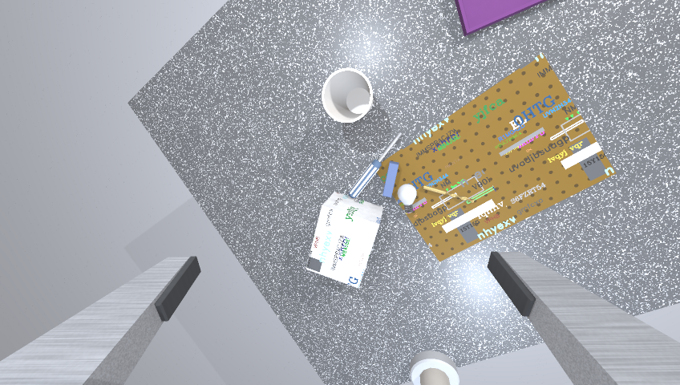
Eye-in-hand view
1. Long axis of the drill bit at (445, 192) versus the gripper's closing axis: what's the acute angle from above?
about 15 deg
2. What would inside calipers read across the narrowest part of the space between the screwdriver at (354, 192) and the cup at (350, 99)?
about 6 centimeters
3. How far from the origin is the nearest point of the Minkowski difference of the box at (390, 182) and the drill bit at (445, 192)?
about 5 centimeters
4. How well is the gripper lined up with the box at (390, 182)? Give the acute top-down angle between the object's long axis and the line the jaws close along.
about 80 deg
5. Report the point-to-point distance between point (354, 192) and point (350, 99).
about 15 centimeters
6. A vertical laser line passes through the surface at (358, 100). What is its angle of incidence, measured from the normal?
about 0 deg
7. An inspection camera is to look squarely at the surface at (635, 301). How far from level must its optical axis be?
about 90 deg
